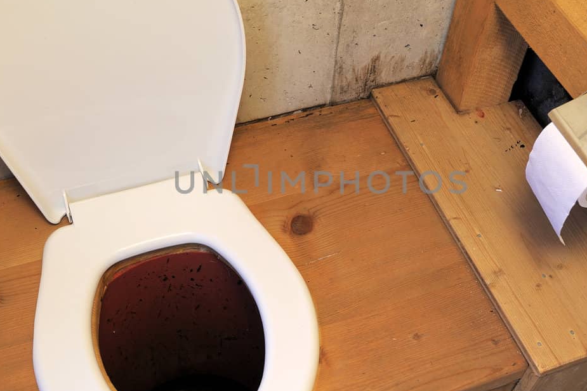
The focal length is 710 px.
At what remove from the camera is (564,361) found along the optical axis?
106cm

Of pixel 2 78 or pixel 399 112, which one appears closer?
pixel 2 78

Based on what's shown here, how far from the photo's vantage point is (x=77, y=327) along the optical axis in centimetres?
105

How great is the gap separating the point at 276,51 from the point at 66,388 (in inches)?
25.8

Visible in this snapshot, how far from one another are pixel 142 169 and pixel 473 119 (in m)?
0.64

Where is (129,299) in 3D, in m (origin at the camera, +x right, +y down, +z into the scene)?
(-0.28, 0.18, 1.22)

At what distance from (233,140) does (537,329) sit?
0.64 m

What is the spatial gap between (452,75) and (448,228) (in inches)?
13.2

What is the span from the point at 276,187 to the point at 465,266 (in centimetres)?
36

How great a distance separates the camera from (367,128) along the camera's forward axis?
1.38 m

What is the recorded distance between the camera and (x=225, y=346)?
136 centimetres

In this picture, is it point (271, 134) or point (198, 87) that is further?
point (271, 134)

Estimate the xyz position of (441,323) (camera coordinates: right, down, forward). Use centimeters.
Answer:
(24, 20, 112)

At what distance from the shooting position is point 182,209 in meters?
1.19

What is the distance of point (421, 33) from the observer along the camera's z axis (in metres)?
1.35

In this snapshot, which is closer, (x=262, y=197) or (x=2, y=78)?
(x=2, y=78)

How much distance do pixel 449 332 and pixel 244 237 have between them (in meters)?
0.36

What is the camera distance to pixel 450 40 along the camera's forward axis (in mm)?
1358

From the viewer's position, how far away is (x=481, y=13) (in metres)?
1.23

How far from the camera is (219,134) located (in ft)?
3.93

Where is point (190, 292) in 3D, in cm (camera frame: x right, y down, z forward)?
(-18, 17, 125)
